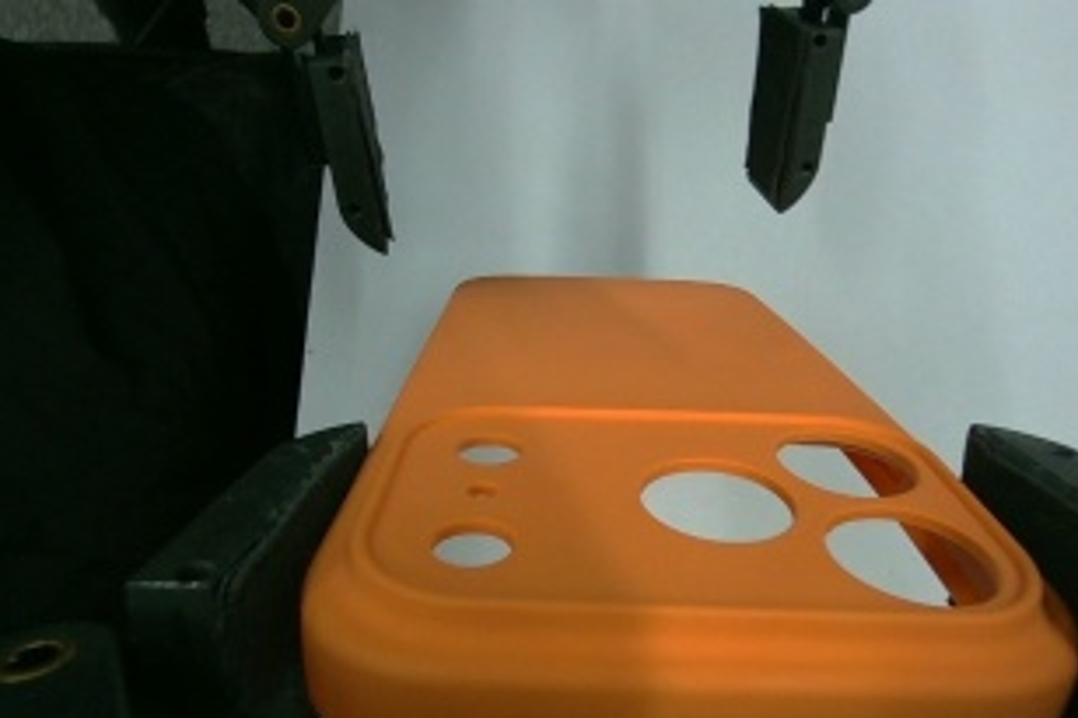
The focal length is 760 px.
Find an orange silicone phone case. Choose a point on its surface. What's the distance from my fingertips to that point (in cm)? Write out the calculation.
Where the fingertips would meet: pixel (657, 464), depth ~ 11.2 cm
Orange silicone phone case: pixel (638, 649), depth ~ 6.2 cm
Forward = object depth - fingertip depth = 6.2 - 11.2 = -5.0 cm
Right of the fingertips ~ -0.5 cm
Down from the fingertips ~ 1.2 cm
Straight-line distance = sqrt(forward**2 + right**2 + down**2) = sqrt((-5.0)**2 + (-0.5)**2 + 1.2**2) = 5.2 cm
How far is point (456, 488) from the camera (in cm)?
7.9
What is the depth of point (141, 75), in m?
0.368
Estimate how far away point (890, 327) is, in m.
0.273
